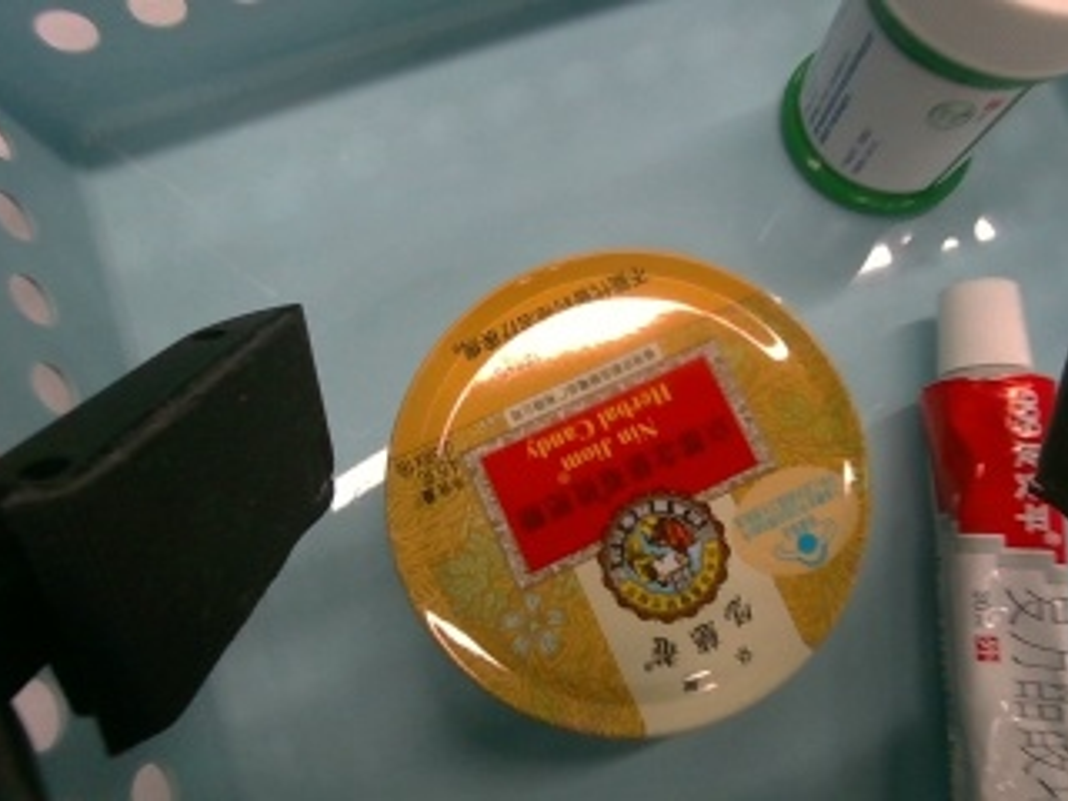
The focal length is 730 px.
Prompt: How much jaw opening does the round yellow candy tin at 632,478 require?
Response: 6.9 centimeters

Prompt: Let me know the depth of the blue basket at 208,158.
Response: 13.8 centimeters

